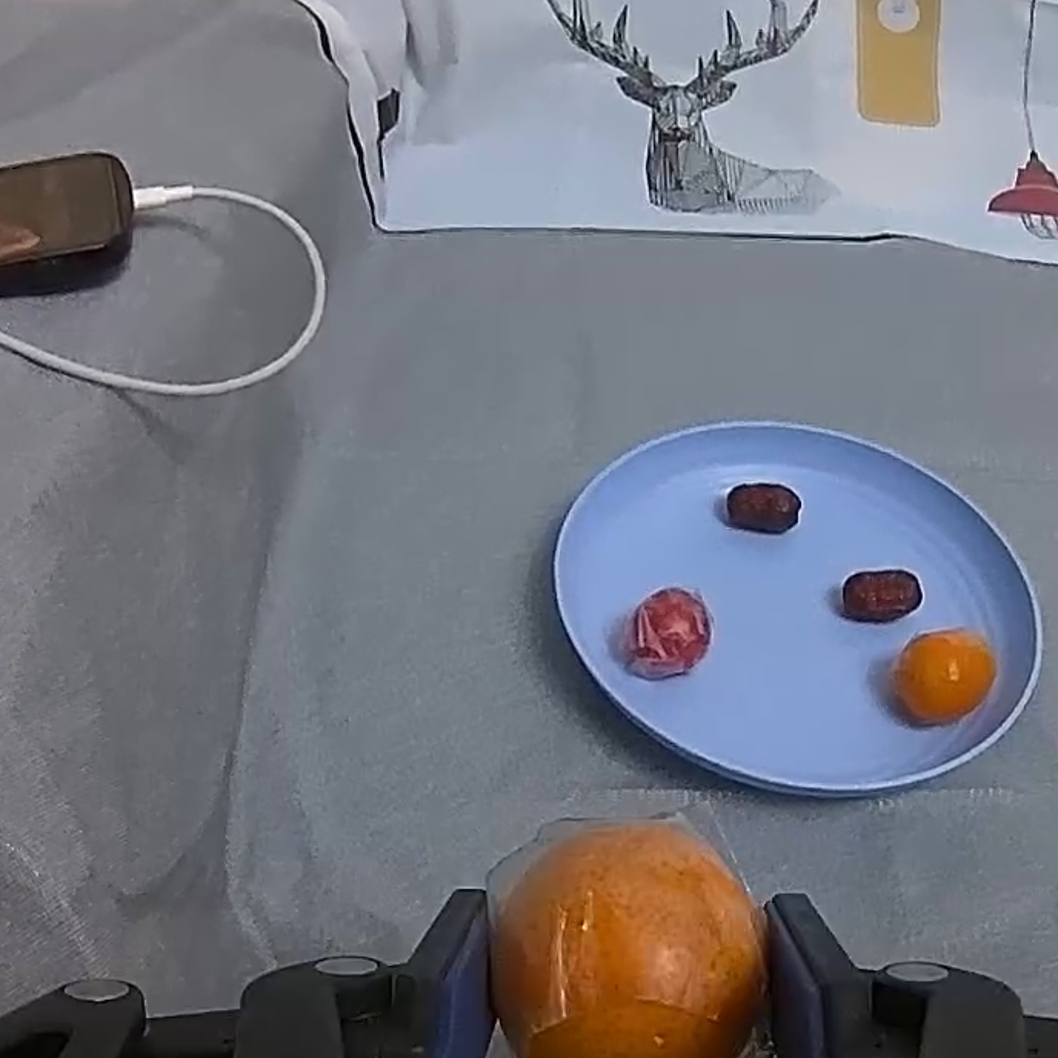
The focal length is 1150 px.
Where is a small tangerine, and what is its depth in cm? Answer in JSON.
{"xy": [944, 675], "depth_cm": 42.4}
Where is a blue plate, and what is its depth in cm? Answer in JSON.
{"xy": [671, 522], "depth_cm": 49.3}
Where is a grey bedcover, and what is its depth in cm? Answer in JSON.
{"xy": [56, 598], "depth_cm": 28.6}
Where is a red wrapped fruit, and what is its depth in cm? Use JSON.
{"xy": [671, 631], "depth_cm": 43.0}
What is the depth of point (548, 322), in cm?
60.2
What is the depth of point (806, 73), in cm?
71.1
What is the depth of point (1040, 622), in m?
0.448
